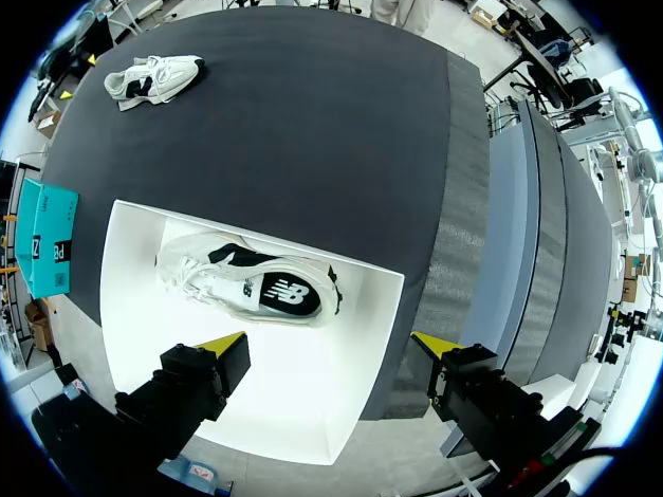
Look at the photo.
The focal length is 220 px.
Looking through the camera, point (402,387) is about 14.6 in away.
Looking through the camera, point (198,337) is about 12.9 in away.
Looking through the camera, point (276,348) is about 13.4 in away.
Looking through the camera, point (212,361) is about 2.5 in away.
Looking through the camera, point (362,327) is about 11.7 in away.
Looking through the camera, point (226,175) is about 13.2 in away.
